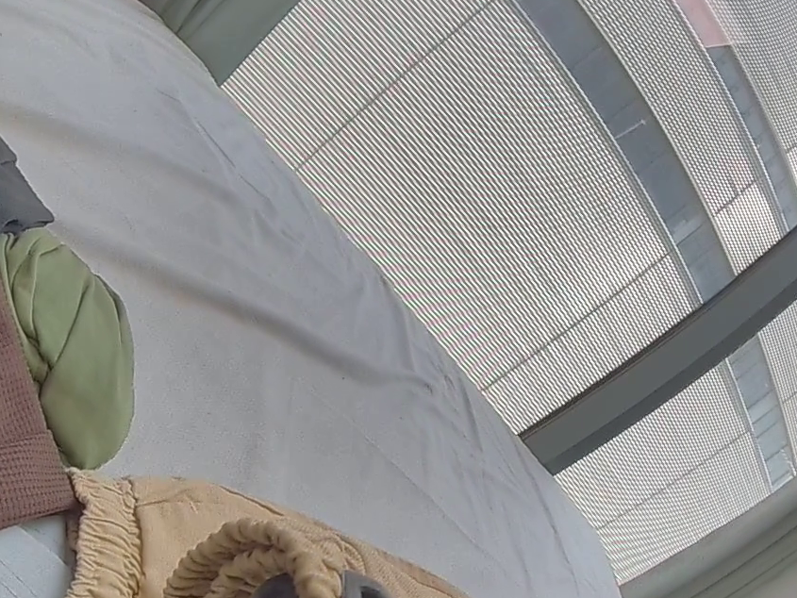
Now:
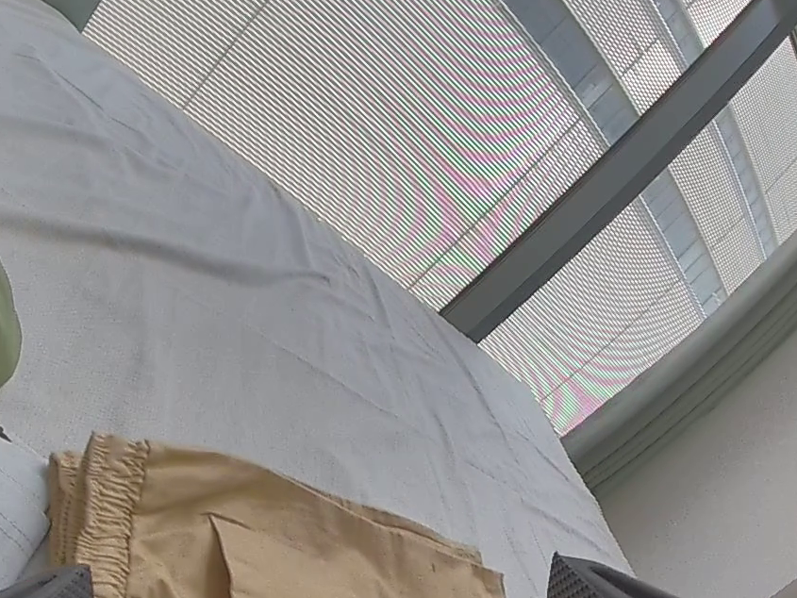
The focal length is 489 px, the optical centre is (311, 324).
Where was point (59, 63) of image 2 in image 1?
[199, 111]
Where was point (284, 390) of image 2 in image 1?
[388, 511]
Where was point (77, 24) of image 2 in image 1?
[216, 81]
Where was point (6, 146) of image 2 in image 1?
[141, 181]
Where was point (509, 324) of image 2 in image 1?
[579, 464]
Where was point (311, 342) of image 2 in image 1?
[414, 458]
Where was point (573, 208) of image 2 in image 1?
[674, 350]
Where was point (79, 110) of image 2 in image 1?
[214, 162]
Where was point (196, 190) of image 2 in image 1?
[316, 269]
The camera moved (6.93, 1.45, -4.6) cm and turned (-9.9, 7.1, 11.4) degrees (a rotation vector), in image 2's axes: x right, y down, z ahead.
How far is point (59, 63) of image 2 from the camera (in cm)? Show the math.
Same point in image 1: (199, 111)
Lens distortion: too large to triangulate
Estimated depth: about 68.8 cm
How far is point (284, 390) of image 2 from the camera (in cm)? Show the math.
Same point in image 1: (388, 511)
Lens distortion: too large to triangulate
Estimated depth: about 50.6 cm
